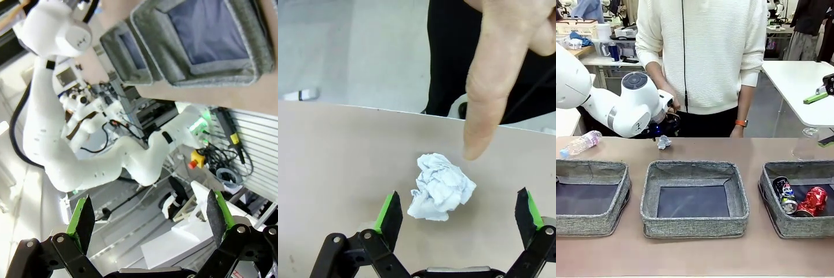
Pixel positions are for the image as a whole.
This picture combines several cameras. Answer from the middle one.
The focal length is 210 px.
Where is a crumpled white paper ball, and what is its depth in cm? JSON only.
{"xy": [441, 186], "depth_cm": 15.7}
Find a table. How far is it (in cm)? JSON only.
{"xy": [327, 150], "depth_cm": 17.6}
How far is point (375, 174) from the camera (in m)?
0.181
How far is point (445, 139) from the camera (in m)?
0.195
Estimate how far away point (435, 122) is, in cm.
19.5
